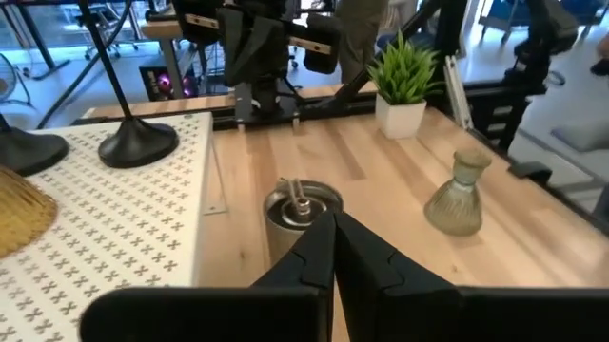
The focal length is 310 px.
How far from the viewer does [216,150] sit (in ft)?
1.98

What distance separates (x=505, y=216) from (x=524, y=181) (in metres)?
0.11

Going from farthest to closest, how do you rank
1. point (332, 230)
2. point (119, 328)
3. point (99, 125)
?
point (99, 125), point (332, 230), point (119, 328)

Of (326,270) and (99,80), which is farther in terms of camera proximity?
(99,80)

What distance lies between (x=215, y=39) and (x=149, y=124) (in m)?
0.12

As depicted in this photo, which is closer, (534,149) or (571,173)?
(571,173)

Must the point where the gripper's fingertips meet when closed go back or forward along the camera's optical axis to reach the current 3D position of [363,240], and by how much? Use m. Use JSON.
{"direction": "back", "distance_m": 0.029}

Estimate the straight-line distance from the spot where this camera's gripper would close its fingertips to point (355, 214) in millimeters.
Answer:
337

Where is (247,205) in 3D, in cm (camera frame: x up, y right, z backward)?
(-4.7, -8.8, -46.2)

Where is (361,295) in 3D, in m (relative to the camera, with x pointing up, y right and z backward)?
(-0.028, 0.013, -0.071)

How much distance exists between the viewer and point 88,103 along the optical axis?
9.234 feet

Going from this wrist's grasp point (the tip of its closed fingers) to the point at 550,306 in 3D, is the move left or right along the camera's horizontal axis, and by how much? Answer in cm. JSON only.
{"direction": "right", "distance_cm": 1.8}

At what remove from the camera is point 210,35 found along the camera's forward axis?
13.05 inches

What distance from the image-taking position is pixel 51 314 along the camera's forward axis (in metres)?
0.16

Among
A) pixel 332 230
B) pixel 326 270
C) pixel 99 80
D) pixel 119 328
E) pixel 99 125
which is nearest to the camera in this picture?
pixel 119 328

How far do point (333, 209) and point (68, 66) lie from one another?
4.74 m

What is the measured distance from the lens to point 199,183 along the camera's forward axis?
25.5 centimetres

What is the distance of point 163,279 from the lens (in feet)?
0.58

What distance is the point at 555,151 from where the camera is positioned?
1998mm

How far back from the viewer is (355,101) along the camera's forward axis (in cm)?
73.1

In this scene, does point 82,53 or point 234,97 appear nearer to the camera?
point 234,97

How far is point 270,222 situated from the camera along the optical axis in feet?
0.97

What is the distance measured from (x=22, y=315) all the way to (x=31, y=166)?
165 mm

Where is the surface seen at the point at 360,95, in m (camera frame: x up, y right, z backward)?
(0.187, 0.126, -0.731)

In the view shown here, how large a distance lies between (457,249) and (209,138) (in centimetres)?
32.4

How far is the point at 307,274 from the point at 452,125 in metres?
0.69

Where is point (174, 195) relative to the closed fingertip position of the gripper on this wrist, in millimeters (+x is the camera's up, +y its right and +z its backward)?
(2, -115, -134)
